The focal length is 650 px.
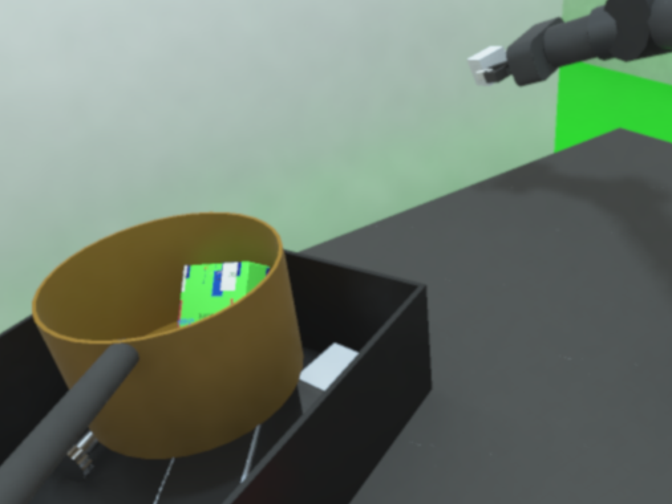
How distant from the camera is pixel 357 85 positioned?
99.7 centimetres

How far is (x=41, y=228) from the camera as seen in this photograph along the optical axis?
2.775ft

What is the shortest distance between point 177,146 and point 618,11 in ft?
1.888

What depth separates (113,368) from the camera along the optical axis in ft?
1.376

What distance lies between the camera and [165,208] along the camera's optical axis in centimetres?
91.9

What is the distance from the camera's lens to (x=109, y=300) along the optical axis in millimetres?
613

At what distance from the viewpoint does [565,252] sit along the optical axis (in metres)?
0.789

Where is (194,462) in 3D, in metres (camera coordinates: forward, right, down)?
(0.556, -0.121, 0.180)

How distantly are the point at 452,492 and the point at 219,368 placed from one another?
209 mm

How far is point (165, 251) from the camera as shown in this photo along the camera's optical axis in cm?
63.1

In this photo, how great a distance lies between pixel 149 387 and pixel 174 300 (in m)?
0.195

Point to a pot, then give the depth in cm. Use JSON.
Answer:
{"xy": [170, 370], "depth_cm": 46.2}

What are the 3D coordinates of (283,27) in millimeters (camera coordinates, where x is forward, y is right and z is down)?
(902, -72, -310)

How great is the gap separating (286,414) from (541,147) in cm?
86.9

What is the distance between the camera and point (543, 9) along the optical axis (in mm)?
1125
